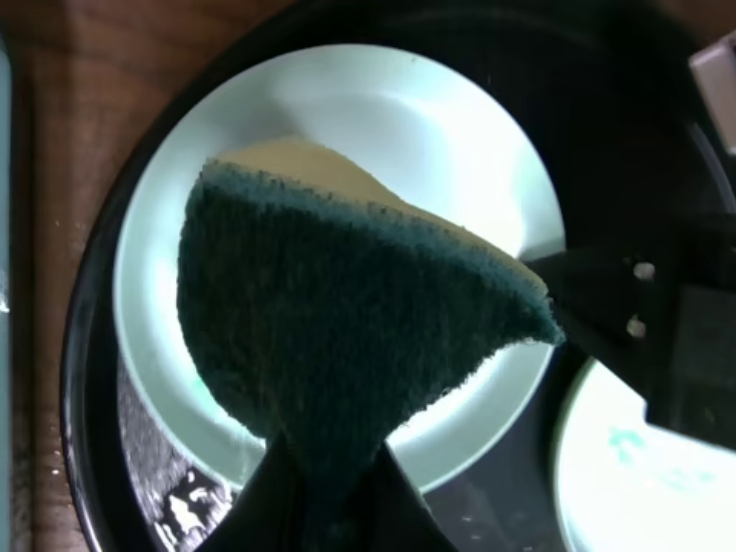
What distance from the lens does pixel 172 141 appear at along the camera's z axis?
179mm

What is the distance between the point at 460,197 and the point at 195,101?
0.116 meters

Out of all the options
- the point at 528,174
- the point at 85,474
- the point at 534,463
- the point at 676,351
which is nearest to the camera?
the point at 676,351

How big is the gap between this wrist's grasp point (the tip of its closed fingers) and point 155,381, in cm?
11.9

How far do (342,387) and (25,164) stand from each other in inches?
6.34

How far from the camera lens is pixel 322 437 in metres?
0.078

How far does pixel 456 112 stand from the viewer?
8.38 inches

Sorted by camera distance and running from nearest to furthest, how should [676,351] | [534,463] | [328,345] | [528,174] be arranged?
[328,345]
[676,351]
[528,174]
[534,463]

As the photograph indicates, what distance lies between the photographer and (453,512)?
0.798 feet

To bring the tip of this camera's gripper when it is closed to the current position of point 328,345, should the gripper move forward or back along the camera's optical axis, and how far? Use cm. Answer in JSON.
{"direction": "back", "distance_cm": 1.8}

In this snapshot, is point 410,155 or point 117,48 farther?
point 410,155

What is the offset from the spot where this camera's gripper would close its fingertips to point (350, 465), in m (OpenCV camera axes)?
(0.006, -0.004, -0.016)

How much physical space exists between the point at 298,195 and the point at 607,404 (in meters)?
0.229

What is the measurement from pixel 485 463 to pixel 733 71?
18.4 centimetres

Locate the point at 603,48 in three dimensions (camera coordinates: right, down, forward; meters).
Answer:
(0.108, -0.105, 0.237)

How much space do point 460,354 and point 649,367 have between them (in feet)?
0.394

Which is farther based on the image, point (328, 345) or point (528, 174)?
point (528, 174)

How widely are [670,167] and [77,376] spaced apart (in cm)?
28.6

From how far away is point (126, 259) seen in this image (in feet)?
0.586

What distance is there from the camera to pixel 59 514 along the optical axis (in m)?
0.187

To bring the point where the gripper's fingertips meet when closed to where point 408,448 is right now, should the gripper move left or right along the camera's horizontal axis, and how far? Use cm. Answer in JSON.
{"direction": "right", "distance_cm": 2.7}

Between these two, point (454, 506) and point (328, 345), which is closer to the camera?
point (328, 345)

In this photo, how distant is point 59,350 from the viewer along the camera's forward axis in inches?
7.09

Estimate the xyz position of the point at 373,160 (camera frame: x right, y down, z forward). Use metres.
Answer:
(0.002, -0.048, 0.208)

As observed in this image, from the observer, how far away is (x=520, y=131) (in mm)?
217

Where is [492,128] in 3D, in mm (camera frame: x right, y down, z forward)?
(53, -63, 216)

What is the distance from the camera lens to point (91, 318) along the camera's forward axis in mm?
176
